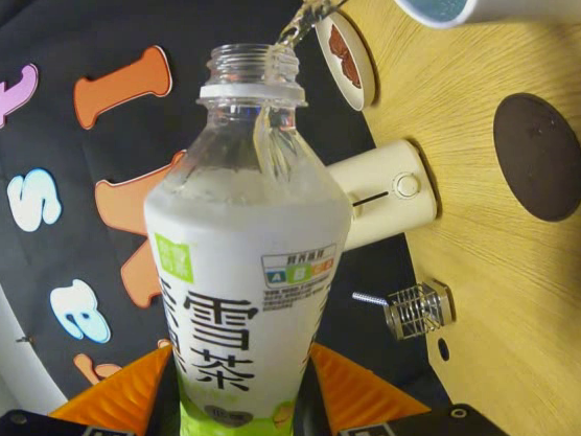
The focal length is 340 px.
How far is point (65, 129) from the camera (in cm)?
81.1
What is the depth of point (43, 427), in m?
0.062
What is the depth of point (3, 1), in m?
0.837
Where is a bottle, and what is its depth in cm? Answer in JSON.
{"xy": [247, 253], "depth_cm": 7.6}
